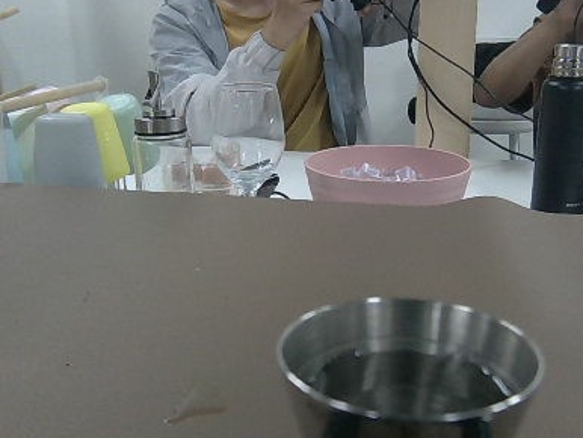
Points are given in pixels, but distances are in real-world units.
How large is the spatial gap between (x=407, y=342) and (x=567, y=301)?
311 mm

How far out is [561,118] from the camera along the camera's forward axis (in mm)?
851

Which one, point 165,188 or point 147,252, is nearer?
point 147,252

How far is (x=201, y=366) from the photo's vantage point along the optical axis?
355 mm

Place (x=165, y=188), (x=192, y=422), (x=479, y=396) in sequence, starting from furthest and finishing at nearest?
(x=165, y=188)
(x=192, y=422)
(x=479, y=396)

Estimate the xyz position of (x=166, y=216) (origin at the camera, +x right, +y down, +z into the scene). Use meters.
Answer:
(-0.104, -0.002, 0.598)

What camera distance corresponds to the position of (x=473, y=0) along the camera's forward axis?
1.13m

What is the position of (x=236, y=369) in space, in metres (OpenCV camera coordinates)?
(-0.027, 0.075, 0.352)

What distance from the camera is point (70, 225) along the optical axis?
58.0cm

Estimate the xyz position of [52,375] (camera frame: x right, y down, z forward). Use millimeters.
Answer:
(-116, 76, 351)

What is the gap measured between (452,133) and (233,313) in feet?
2.75

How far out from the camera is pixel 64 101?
85.7 cm

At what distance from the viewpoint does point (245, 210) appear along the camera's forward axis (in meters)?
0.61

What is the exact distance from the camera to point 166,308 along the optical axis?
42.3 centimetres

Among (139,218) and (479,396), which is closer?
(479,396)

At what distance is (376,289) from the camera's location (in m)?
0.44

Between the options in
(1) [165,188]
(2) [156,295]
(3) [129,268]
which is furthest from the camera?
(1) [165,188]

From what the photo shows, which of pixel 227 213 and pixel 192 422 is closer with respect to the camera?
pixel 192 422

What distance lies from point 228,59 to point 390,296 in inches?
34.42

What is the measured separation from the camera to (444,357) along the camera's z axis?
141 mm

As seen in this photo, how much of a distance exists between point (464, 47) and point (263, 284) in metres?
0.82

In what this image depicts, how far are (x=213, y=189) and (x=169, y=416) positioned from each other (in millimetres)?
445

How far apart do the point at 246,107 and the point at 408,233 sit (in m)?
0.24
